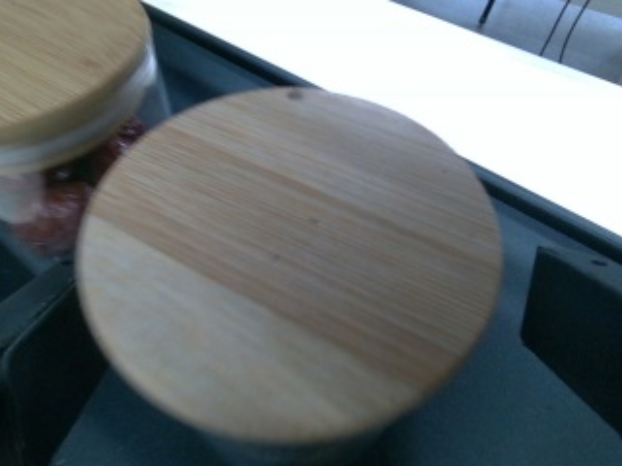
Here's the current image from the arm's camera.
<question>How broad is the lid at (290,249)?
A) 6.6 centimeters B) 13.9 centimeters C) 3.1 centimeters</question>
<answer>A) 6.6 centimeters</answer>
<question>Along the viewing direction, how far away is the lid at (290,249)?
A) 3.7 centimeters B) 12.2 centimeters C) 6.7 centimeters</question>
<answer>C) 6.7 centimeters</answer>
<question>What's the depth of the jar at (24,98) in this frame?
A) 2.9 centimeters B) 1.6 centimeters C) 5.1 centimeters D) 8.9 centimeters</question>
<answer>D) 8.9 centimeters</answer>
